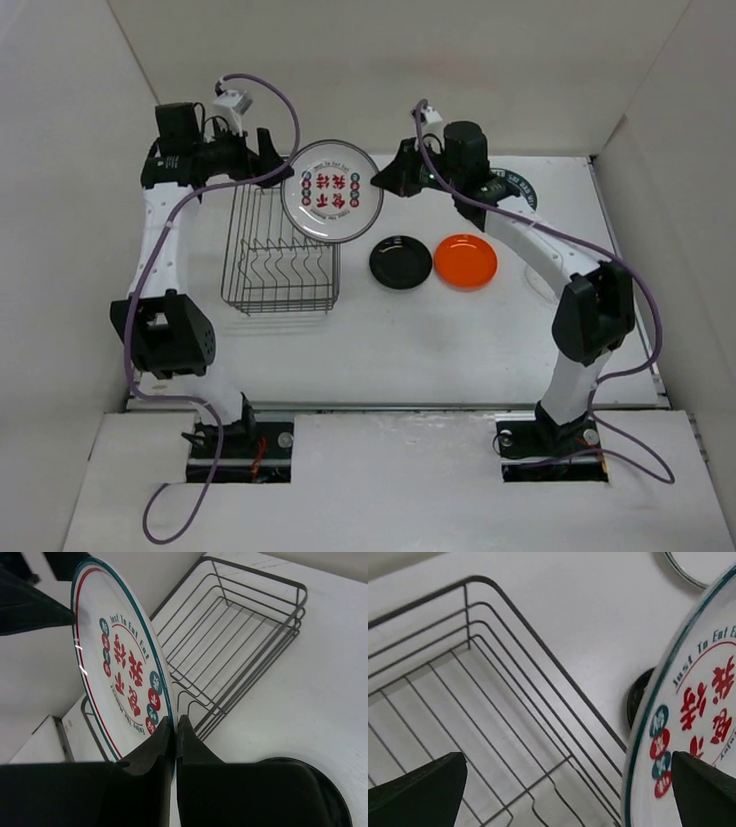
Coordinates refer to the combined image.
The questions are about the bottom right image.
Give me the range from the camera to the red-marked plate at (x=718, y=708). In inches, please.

Maybe 8.5 in.

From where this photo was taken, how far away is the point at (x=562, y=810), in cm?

I'd estimate 41.6 cm.

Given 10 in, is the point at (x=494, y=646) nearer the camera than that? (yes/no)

no

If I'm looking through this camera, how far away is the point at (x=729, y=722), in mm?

Looks like 231 mm.

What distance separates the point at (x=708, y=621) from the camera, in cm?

It's 17.2 cm away.

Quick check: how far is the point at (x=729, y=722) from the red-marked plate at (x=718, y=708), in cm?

It comes to 2.5 cm.

